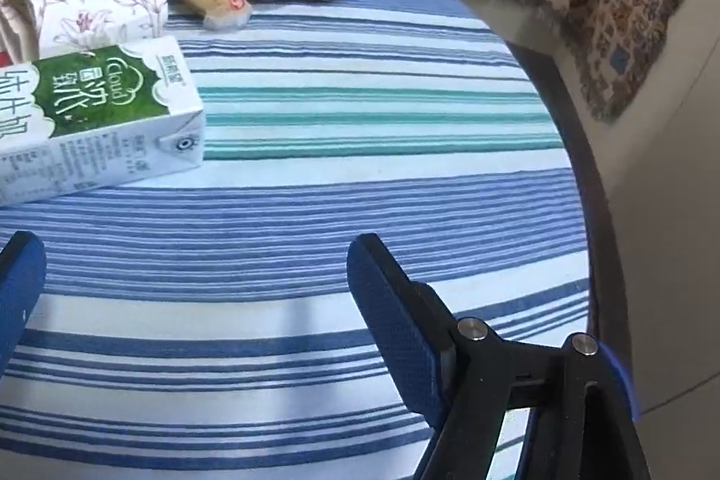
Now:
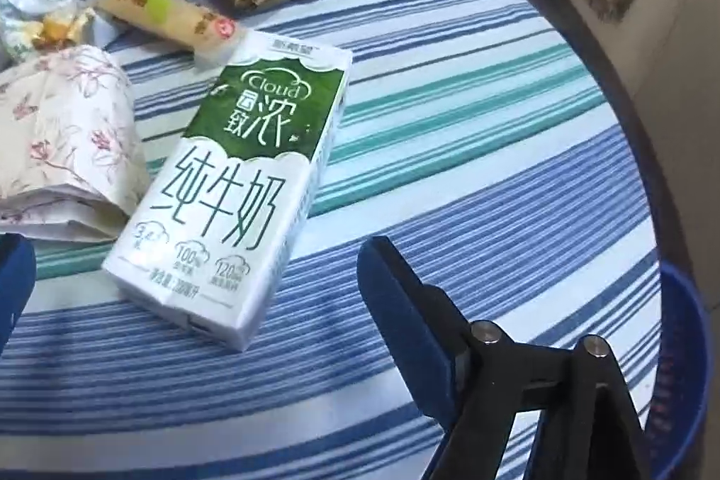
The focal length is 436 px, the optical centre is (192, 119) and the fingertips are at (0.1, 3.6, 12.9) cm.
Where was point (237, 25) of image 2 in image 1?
[247, 3]
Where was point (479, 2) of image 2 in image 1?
[467, 42]
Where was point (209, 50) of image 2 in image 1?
[218, 15]
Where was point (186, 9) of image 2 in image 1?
out of view
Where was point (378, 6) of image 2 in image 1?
[373, 22]
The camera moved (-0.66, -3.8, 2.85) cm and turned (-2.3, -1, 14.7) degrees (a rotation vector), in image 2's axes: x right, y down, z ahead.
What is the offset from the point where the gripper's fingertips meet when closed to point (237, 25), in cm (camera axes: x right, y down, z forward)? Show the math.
In image 1: (247, 3)
Lens distortion: small
Without the rotation = (247, 3) rotated by (2.3, 1, -14.7) degrees = (221, -27)
Parallax in y = -27 − 25 = -52 px
Pixels from centre = -27 − 119 = -146 px
Depth = (focal length × move down − pixels from centre × move ahead) ÷ parallax = (436 × (-3.8) − (-146) × 2.85) ÷ (-52) = (-1656.8 − (-416.1)) ÷ (-52) = -1240.7 ÷ (-52) = 23.9 cm
Right of the camera = (x − centre x) × depth ÷ focal length = (237 − 192) × 23.9 ÷ 436 = 2.5 cm
Down from the camera = (y − centre y) × depth ÷ focal length = (25 − 119) × 23.9 ÷ 436 = -5.2 cm
From the fingertips = (right, down, depth) − fingertips = (2.5, -5.2, 23.9) − (0.1, 3.6, 12.9) = (2.4, -8.8, 11.0) cm
If I closed now, would that point be between the fingertips? no
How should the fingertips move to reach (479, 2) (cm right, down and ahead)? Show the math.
In image 1: (467, 42)
Lens distortion: too large to triangulate
Estimated depth ≈ 22.9 cm
Right of the camera ≈ 18.4 cm
Down from the camera ≈ -7.5 cm
From the fingertips = (right, down, depth) − fingertips = (18.4, -7.5, 22.9) − (0.1, 3.6, 12.9) = (18.3, -11.1, 10.0) cm
If I closed now, would that point be between the fingertips? no
